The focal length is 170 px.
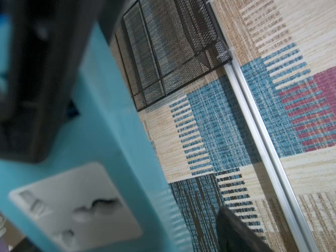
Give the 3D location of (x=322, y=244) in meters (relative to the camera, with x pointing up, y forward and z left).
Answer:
(-0.216, 0.389, -0.295)

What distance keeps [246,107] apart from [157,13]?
377 millimetres

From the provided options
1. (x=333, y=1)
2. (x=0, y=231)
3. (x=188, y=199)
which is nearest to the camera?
(x=0, y=231)

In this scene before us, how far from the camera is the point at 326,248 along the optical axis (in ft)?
1.268

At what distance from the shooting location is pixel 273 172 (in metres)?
0.397

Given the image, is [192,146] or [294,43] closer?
[294,43]

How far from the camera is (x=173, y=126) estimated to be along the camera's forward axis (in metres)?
0.524

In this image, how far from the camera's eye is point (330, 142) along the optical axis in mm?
384

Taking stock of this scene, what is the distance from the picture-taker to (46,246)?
53mm

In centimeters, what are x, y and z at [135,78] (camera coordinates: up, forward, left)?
(14.9, 56.2, 11.2)

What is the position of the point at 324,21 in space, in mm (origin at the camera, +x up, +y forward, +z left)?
(191, 381, -301)

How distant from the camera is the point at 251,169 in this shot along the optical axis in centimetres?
44.3

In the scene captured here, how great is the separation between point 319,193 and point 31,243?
1.598ft

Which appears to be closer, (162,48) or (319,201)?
(319,201)

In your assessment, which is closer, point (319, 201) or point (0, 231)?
point (0, 231)

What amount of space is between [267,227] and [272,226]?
0.011m

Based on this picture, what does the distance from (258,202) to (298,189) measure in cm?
8.2

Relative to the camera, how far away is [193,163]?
50.1cm

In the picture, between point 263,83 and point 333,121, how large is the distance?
136mm

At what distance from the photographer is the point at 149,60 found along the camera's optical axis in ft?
1.780

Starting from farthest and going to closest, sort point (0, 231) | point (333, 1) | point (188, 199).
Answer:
1. point (188, 199)
2. point (333, 1)
3. point (0, 231)

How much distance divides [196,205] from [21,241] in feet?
1.584

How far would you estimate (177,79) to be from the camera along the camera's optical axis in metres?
0.503
